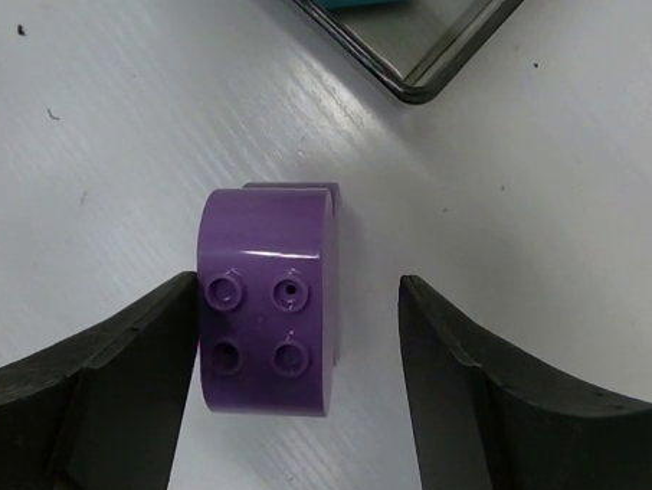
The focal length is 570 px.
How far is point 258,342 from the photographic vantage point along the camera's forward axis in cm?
14.1

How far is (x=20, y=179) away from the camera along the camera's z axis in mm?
200

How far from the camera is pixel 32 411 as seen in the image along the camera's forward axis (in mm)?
66

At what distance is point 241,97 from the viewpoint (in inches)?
7.43

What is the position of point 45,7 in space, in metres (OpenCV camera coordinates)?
(-0.098, -0.082, 0.190)

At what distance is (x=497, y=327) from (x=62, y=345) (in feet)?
0.46

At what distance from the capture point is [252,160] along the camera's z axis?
0.19 meters

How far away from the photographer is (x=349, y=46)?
0.412ft

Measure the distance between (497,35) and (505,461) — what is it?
15.1 cm

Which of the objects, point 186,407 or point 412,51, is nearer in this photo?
point 412,51

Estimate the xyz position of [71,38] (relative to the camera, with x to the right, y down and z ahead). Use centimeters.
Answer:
(-8.9, -7.2, 19.1)

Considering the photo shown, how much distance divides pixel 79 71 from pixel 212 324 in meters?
0.11

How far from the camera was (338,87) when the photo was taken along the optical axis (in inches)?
7.30

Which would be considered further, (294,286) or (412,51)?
(412,51)

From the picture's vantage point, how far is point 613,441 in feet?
0.15

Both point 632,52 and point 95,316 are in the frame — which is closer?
point 632,52

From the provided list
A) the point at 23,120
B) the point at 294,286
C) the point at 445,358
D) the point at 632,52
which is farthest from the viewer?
the point at 23,120

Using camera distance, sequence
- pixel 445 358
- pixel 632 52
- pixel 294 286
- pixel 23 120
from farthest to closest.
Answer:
pixel 23 120, pixel 632 52, pixel 294 286, pixel 445 358

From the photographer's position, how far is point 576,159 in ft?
0.60

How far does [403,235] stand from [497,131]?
0.150ft

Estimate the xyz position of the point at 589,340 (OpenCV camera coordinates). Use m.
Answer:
(0.088, 0.032, 0.191)
